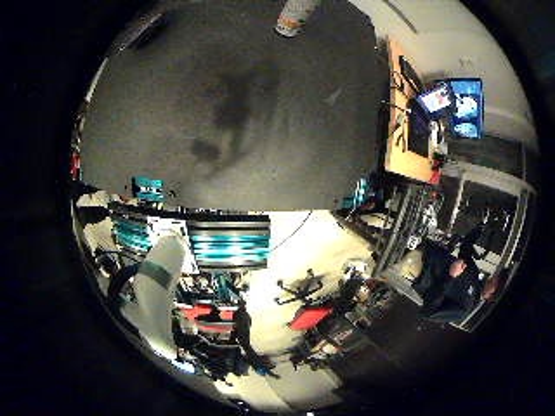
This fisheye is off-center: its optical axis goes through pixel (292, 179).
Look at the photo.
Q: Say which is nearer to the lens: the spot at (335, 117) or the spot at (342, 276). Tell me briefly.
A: The spot at (335, 117) is the nearer one.
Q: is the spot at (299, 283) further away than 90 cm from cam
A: Yep.
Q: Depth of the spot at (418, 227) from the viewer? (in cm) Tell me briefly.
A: It's roughly 73.8 cm from the lens.
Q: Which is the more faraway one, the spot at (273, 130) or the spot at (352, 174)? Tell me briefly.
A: Farther: the spot at (352, 174)
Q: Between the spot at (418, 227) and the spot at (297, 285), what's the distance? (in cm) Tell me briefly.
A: I get 158.8 cm.
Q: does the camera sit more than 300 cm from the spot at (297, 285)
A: Nope.
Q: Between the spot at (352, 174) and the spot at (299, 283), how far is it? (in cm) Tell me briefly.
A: It's about 180.4 cm.
